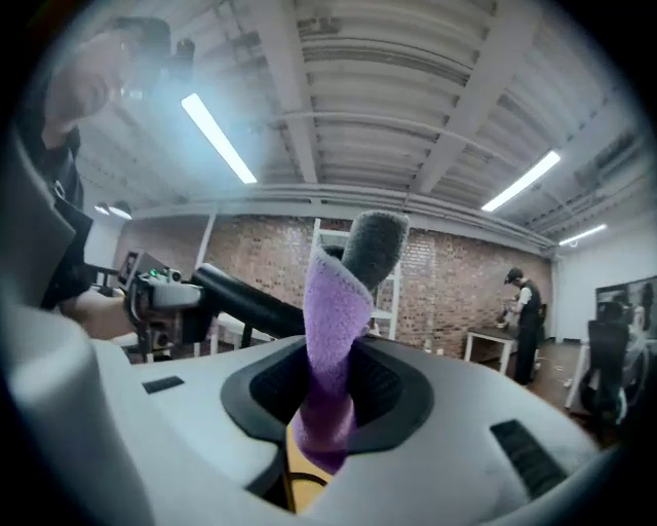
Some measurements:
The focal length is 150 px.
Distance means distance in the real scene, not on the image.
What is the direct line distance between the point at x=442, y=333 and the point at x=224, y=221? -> 4.30 meters
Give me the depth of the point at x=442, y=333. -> 1.95 meters
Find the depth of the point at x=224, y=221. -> 2.59 meters
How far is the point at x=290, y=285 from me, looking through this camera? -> 2.27 meters
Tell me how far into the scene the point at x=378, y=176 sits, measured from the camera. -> 2.17 meters
